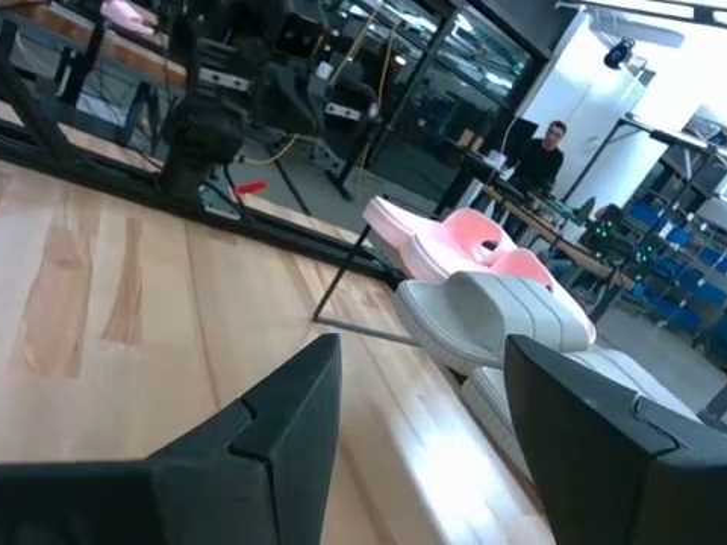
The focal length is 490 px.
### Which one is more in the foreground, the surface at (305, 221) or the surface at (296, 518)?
The surface at (296, 518).

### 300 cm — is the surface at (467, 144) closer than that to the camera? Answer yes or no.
No.

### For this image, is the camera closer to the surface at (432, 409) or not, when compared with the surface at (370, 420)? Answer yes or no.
No.

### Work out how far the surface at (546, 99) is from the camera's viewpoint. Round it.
Approximately 522 cm.

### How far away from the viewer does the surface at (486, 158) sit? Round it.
Approximately 421 cm.

